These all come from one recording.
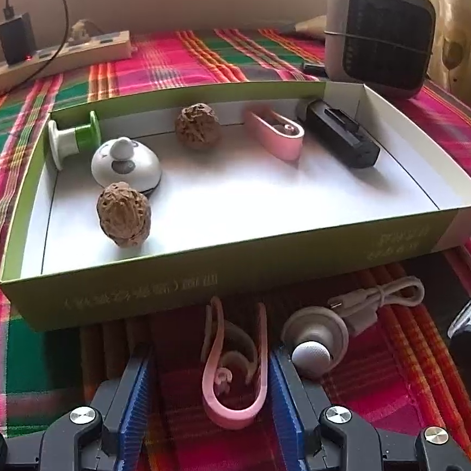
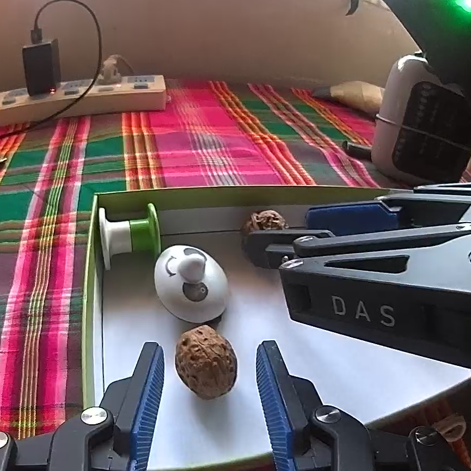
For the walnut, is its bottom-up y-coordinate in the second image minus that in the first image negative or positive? negative
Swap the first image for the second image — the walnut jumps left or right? right
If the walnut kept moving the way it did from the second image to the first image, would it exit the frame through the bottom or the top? the top
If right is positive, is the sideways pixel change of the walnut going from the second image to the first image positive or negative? negative
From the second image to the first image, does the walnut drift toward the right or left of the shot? left
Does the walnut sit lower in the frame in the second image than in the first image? yes
